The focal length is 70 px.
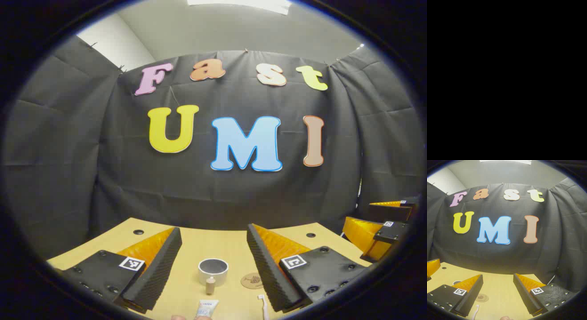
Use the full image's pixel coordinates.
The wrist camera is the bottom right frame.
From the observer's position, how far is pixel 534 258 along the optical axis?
2.181 feet

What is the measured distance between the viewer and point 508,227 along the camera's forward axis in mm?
680

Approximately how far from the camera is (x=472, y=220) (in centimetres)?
72.7

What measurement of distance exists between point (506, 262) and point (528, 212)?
63.3cm

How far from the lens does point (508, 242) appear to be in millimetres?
673

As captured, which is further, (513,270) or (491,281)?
(513,270)

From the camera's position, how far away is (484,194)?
73.0 cm

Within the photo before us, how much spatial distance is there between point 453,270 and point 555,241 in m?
1.101

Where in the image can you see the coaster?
[481, 298]

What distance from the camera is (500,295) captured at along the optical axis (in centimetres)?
31.7

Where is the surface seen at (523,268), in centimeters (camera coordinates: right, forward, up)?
(18.3, 67.1, -33.2)

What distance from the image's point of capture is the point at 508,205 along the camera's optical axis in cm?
69.8

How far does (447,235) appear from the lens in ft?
2.297

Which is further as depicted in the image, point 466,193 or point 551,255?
point 466,193

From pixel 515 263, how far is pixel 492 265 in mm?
241

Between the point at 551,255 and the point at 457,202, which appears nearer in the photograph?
the point at 551,255

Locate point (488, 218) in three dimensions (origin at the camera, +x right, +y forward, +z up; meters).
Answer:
(-0.188, 0.708, 0.256)

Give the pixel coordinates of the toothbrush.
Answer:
(474,315)

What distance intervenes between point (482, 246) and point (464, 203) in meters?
0.728
